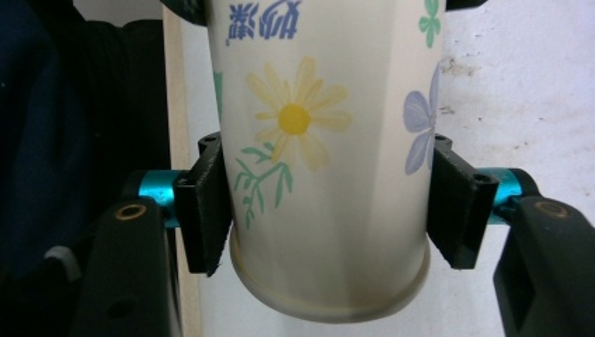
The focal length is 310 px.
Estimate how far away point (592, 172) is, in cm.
18.1
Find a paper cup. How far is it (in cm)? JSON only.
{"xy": [324, 63], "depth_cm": 6.6}
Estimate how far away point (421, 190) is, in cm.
8.5
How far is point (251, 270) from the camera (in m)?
0.09
